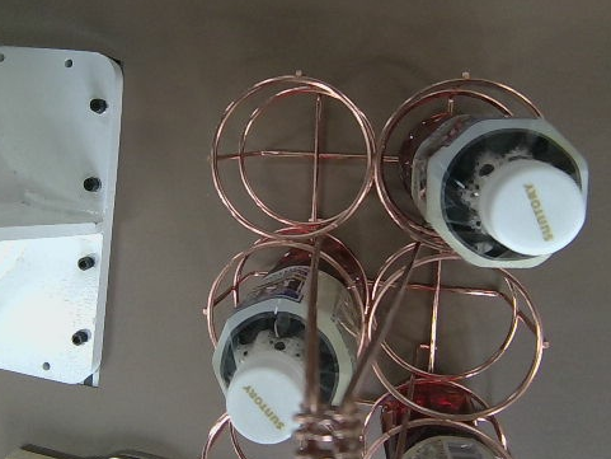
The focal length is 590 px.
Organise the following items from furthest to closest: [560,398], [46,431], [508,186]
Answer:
[46,431] → [560,398] → [508,186]

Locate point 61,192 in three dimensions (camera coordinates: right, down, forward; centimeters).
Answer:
(-18.8, -2.8, 44.6)

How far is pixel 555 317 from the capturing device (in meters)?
0.410

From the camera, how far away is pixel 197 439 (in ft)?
1.524

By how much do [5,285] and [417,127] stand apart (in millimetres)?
343

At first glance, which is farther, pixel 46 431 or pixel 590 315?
pixel 46 431

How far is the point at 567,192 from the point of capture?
23.6 centimetres

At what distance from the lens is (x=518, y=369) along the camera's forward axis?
1.373 feet

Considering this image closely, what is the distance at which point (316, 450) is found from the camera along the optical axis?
0.248 metres

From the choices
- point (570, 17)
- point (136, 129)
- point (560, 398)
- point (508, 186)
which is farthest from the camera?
point (136, 129)

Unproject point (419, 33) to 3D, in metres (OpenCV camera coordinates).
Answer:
(0.078, -0.133, 0.403)

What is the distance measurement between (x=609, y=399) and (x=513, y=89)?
0.216 m

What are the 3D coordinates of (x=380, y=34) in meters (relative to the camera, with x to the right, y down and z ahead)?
(0.052, -0.134, 0.407)

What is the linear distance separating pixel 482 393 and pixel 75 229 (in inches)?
12.23

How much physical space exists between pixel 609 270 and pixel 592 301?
2.3cm

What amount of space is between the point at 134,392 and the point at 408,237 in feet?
0.812

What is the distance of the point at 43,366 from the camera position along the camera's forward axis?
0.468 metres

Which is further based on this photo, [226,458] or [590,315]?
[226,458]

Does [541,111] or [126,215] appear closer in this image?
[541,111]

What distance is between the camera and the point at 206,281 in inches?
17.67

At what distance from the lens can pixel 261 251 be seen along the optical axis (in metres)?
0.438

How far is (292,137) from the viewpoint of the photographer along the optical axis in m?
0.425

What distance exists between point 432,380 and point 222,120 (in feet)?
0.771
